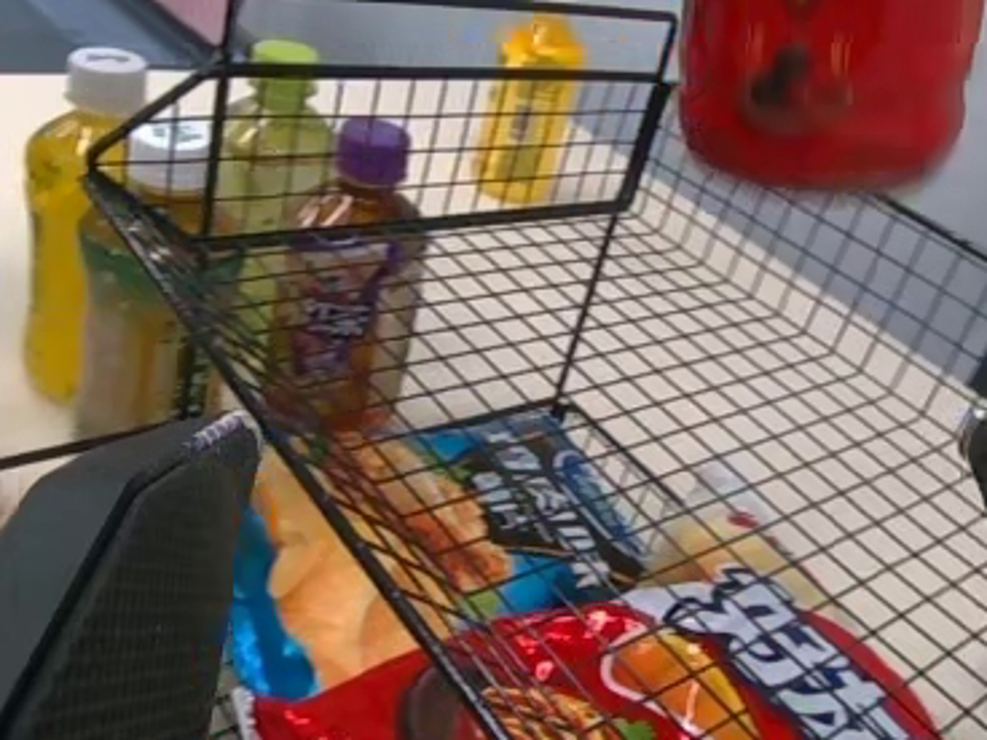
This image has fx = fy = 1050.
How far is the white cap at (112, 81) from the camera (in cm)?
40.4
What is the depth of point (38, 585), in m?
0.065
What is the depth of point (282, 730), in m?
0.253
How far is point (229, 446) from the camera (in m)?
0.091
